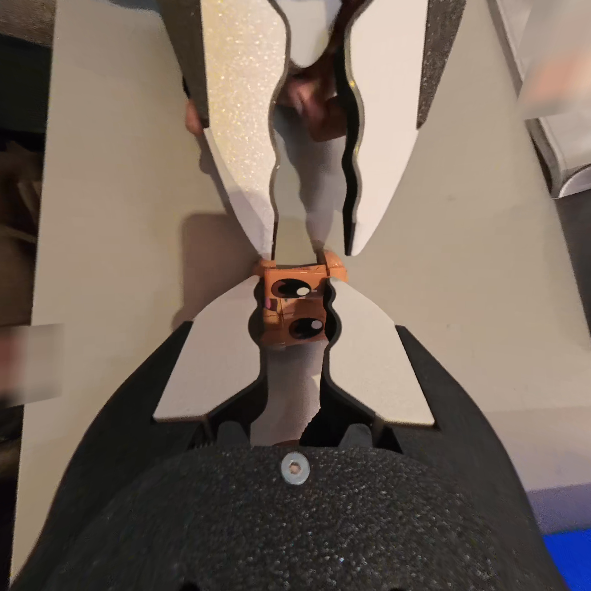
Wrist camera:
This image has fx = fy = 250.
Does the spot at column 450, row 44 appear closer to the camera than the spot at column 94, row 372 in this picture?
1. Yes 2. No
1
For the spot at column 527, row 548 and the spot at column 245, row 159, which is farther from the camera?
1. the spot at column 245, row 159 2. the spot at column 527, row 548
1
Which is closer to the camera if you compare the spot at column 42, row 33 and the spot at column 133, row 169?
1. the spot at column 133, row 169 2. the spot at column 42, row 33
1
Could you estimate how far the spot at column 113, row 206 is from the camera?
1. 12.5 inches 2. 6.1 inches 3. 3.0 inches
2
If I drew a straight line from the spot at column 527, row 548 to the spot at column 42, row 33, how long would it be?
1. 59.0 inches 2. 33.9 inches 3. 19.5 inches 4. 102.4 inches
1
